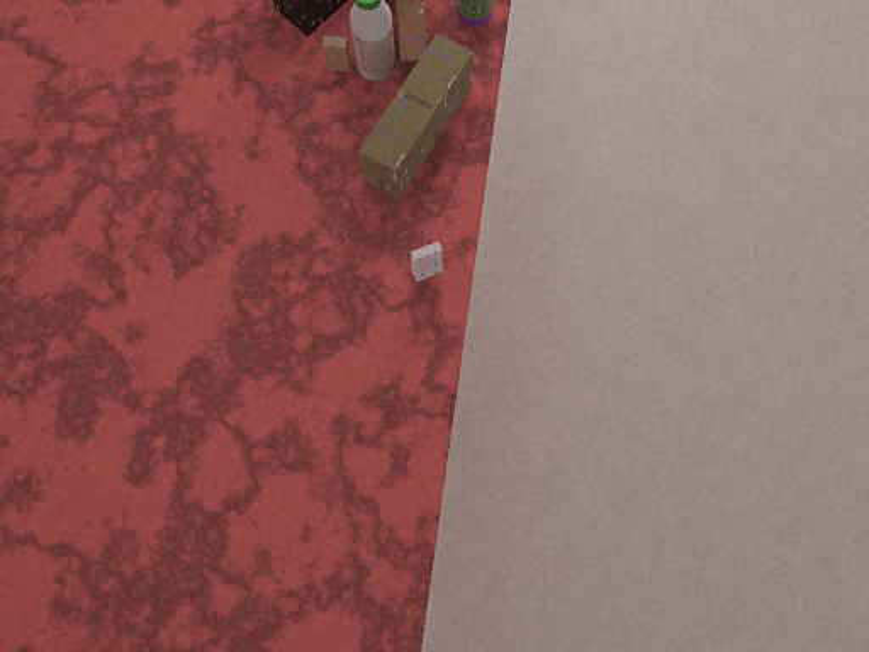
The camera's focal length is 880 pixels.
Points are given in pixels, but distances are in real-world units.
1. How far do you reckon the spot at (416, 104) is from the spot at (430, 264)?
approx. 185 millimetres
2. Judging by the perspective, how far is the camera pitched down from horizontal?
approx. 75 degrees
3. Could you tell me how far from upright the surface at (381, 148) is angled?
approx. 90 degrees
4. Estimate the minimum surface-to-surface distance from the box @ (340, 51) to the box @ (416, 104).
approx. 93 millimetres
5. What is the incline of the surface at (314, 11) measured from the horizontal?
approx. 90 degrees
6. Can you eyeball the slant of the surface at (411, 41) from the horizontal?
approx. 0 degrees
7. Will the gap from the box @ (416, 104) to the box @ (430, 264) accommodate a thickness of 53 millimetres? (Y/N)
Y
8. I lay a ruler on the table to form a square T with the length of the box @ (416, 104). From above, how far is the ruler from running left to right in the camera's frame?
approx. 32 degrees
